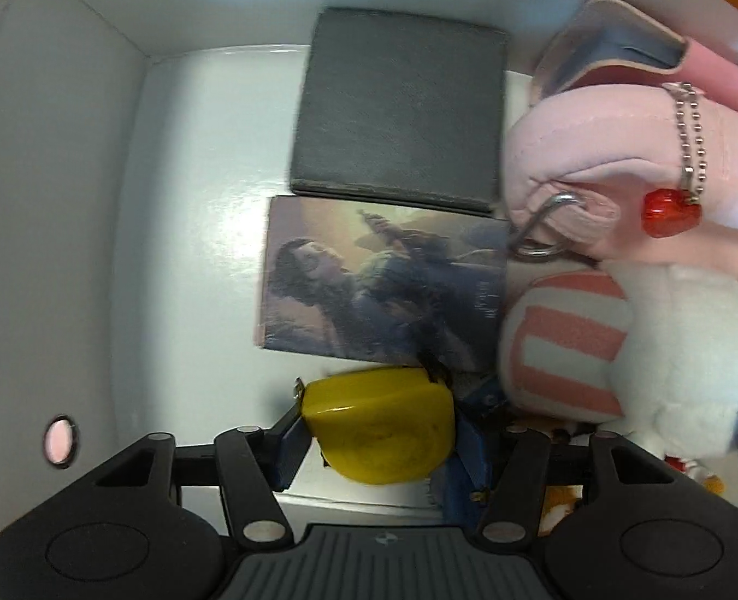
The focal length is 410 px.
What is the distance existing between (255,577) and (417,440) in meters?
0.083

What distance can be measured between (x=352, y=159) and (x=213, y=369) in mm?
104

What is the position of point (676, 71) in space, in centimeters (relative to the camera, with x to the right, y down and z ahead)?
(8.2, -6.3, 7.3)

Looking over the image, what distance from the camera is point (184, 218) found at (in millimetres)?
160

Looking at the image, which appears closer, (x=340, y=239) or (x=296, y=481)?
(x=340, y=239)

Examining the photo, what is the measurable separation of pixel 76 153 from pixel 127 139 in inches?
1.03

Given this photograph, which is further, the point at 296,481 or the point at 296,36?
the point at 296,481

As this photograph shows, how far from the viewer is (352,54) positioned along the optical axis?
0.124 metres

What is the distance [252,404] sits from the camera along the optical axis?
0.544ft

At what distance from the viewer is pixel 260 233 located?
15.9cm

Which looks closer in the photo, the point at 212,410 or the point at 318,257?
the point at 318,257

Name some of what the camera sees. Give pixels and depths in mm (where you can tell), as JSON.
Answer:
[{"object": "pink plush", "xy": [630, 170], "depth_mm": 77}, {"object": "orange cardboard box", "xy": [29, 224]}, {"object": "white plush", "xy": [701, 366]}, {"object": "picture card box", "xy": [384, 284], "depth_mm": 132}, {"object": "dark grey case", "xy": [401, 110], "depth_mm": 125}, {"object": "yellow tape measure", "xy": [379, 416], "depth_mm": 122}]

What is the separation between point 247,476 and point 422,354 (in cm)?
7.2

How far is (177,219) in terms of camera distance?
0.526 ft

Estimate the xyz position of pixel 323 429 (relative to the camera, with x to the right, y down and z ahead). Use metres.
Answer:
(-0.015, 0.041, 0.124)

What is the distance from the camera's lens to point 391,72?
0.124 meters

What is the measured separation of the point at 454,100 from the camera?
12.2cm

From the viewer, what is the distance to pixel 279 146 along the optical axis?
0.156m
